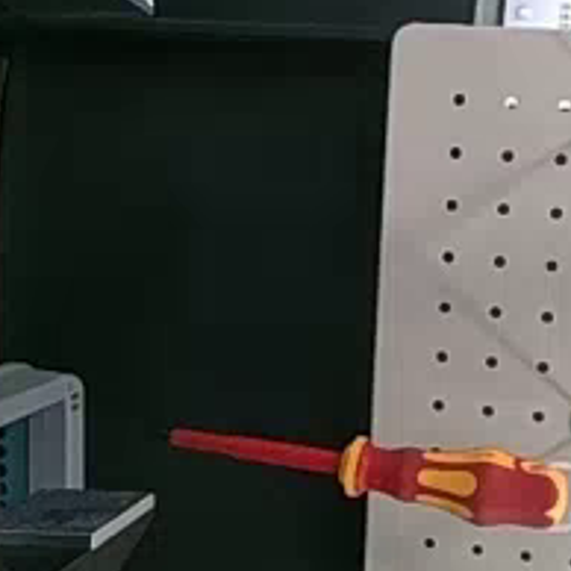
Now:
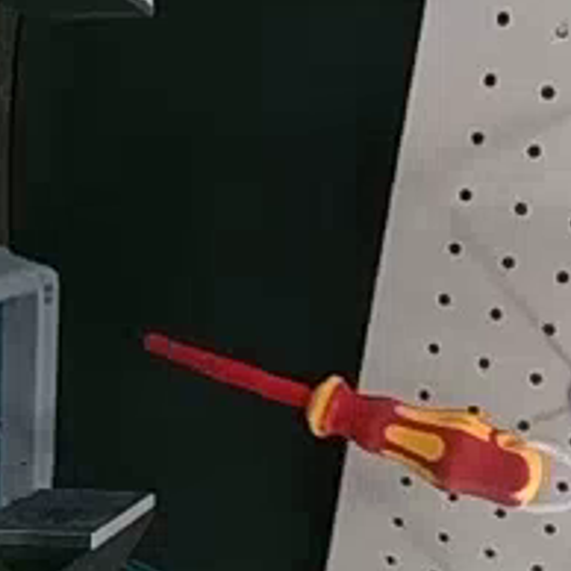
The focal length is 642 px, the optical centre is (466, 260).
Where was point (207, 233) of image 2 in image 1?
[202, 334]
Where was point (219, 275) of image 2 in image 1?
[218, 372]
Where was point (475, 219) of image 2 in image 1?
[459, 277]
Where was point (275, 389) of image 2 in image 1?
[303, 460]
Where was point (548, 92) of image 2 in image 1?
[508, 156]
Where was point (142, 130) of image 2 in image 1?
[129, 246]
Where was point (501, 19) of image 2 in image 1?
[458, 100]
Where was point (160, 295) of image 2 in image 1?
[159, 403]
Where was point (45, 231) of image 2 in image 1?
[34, 358]
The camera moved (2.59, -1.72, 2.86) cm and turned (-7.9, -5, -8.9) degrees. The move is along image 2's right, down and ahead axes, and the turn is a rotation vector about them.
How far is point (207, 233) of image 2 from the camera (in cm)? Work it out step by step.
Same point in image 1: (202, 334)
Lens distortion: small
With the camera's turn undone = (202, 334) rotated by (7.9, 5, 8.9) degrees = (265, 209)
Shift in x = 265 − 207 = 58 px
Pixels from centre = 265 − 466 = -201 px
Depth = (focal length × move right − pixels from centre × move ahead) / shift = (642 × 2.59 − (-201) × 2.86) / 58 = (1662.78 − (-574.86)) / 58 = 2237.64 / 58 = 38.6 cm
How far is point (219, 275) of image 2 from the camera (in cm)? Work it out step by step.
Same point in image 1: (218, 372)
Lens distortion: small
With the camera's turn undone = (218, 372) rotated by (7.9, 5, 8.9) degrees = (276, 247)
Shift in x = 276 − 219 = 57 px
Pixels from centre = 276 − 466 = -190 px
Depth = (focal length × move right − pixels from centre × move ahead) / shift = (642 × 2.59 − (-190) × 2.86) / 57 = (1662.78 − (-543.4)) / 57 = 2206.18 / 57 = 38.7 cm
